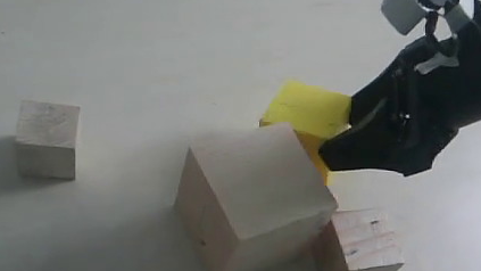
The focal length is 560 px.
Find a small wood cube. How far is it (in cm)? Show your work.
Location: (47, 137)
Opposite edges: (44, 176), (49, 104)
Span in the image = sqrt((49 - 44)^2 + (176 - 104)^2) = 72 px
True span: about 5.3 cm
Distance = focal length * true span / span in the image = 560 * 5.3 / 72 = 41.2 cm
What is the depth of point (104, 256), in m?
0.40
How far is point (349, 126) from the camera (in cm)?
44.2
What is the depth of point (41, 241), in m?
0.39
